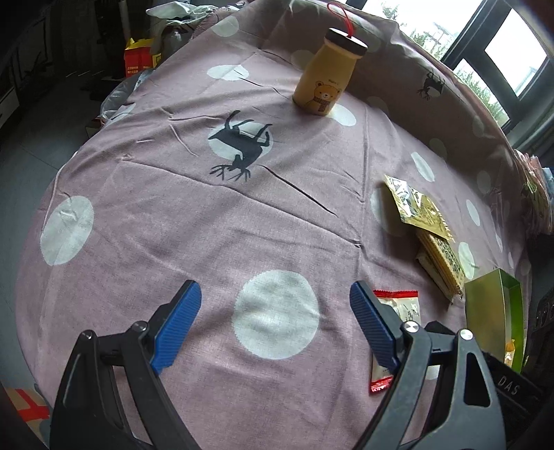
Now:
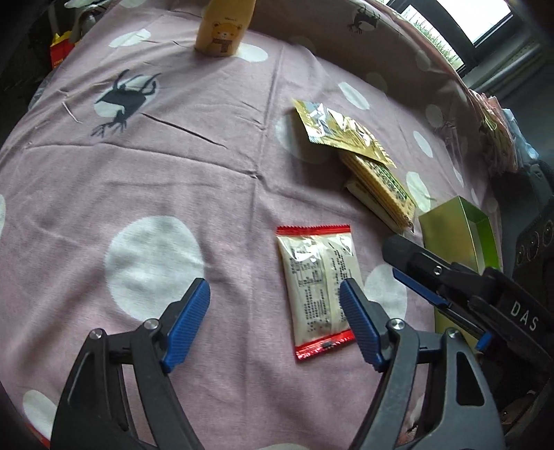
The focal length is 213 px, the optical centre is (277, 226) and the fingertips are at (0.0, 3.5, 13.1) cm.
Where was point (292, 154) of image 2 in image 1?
[382, 227]
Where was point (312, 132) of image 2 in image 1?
[403, 213]
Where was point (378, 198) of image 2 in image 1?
[439, 269]
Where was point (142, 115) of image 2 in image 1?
[265, 169]
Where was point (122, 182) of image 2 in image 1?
[250, 233]
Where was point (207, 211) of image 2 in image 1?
[325, 272]
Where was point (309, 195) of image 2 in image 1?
[393, 264]
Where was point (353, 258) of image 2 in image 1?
[418, 317]
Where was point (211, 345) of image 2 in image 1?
[315, 378]
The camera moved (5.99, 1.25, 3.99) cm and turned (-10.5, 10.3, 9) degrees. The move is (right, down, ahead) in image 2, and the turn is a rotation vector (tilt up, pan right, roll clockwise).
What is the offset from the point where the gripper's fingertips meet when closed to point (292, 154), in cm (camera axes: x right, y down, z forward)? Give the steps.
Same point in image 1: (382, 227)
Lens distortion: too large to triangulate
Depth ≈ 19.4 cm
Right of the camera ≈ 1.3 cm
Down from the camera ≈ -6.8 cm
From the fingertips = (right, down, depth) − fingertips = (1.3, -6.8, 19.4) − (0.0, 3.5, 13.1) = (1.3, -10.3, 6.3) cm
Is that point where the fingertips would close? no
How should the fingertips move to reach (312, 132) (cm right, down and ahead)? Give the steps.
Same point in image 1: (403, 213)
Lens distortion: too large to triangulate
Depth ≈ 17.5 cm
Right of the camera ≈ 3.1 cm
Down from the camera ≈ -8.4 cm
From the fingertips = (right, down, depth) − fingertips = (3.1, -8.4, 17.5) − (0.0, 3.5, 13.1) = (3.1, -11.9, 4.4) cm
Is that point where the fingertips would close? no
